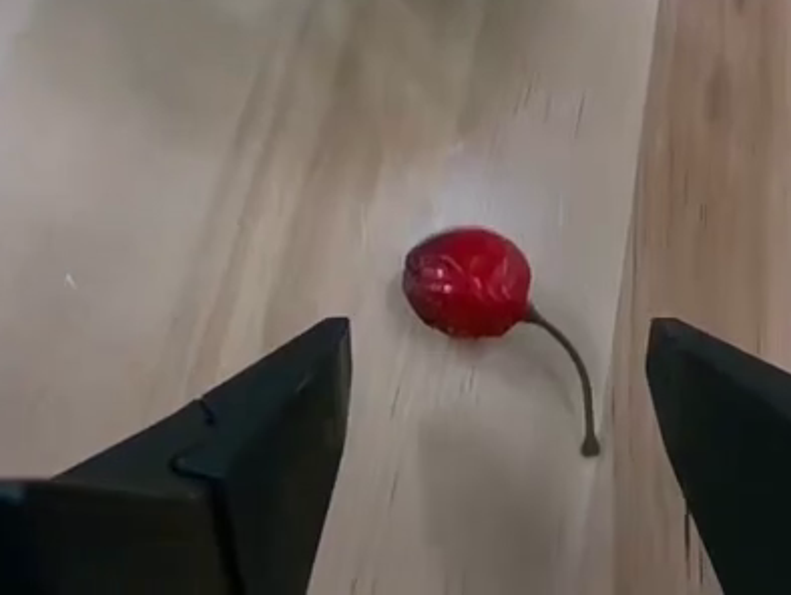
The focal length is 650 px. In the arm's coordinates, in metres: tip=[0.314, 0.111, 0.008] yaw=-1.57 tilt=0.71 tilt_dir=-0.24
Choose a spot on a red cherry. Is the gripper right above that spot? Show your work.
Red cherry: at (466, 280)
Spot straight below the gripper: (483, 371)
Offset right in the picture ≈ -0.007 m
Offset up in the picture ≈ 0.014 m
Picture right, in the arm's axes = (cos(yaw), sin(yaw)) = (cos(-1.57), sin(-1.57)) = (0.001, -1.000)
Picture up, in the arm's axes = (-sin(yaw), cos(yaw)) = (1.000, 0.001)
Move = offset right × picture right + offset up × picture up = -0.007 × (0.001, -1.000) + 0.014 × (1.000, 0.001) = (0.014, 0.007) m
Target = tip + move = (0.314, 0.111) + (0.014, 0.007) = (0.328, 0.118) m
Length of the move = √(0.014² + 0.007²) = 0.016 m
Lined up (within 0.02 m)? 0.016 < 0.02, so yes
